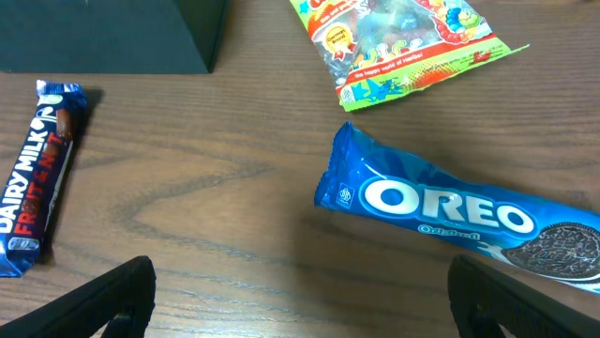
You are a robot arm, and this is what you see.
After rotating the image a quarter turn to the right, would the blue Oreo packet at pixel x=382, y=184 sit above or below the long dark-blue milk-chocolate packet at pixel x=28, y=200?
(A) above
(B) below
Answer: B
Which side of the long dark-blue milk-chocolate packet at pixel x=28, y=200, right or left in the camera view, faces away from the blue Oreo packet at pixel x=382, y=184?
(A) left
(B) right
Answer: A
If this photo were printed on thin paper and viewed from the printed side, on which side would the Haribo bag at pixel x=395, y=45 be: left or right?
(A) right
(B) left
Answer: A
